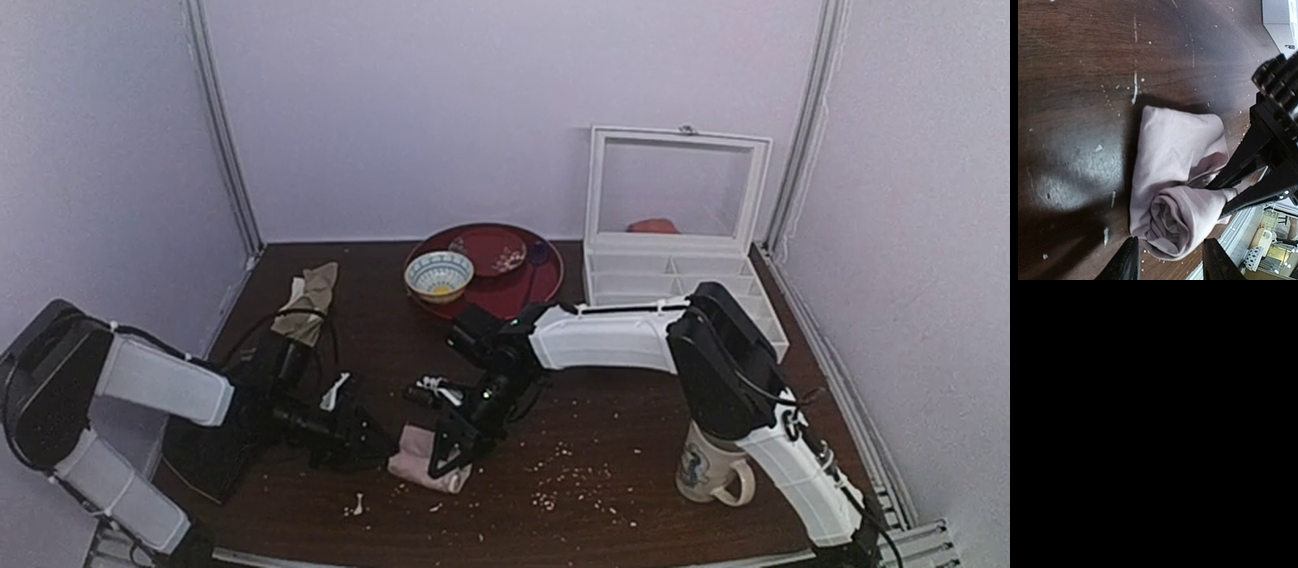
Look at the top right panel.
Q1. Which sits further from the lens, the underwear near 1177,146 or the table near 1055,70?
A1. The underwear

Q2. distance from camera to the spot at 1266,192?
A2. 116 millimetres

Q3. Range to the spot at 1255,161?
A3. 146 millimetres

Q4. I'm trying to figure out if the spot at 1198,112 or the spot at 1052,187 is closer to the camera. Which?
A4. The spot at 1052,187

